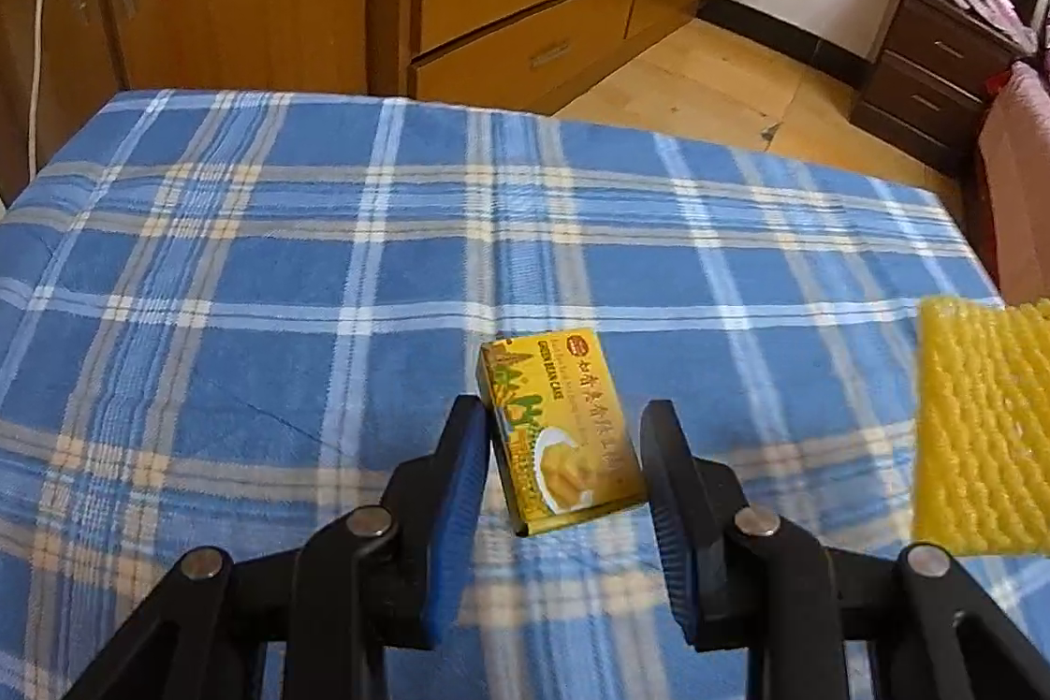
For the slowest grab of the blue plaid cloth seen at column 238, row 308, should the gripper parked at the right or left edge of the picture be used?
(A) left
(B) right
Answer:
B
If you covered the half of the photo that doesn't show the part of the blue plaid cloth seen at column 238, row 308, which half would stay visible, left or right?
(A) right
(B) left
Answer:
B
